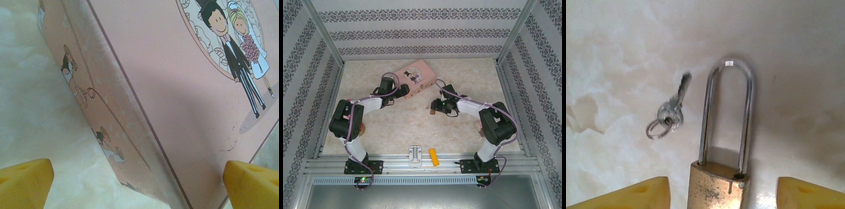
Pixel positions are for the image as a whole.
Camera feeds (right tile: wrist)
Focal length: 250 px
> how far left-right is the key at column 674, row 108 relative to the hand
Roughly 2.7 centimetres left for the key at column 674, row 108.
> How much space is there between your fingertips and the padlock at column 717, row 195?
I'd put it at 2.3 centimetres.
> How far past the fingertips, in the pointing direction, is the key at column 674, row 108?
Looks like 5.1 centimetres.
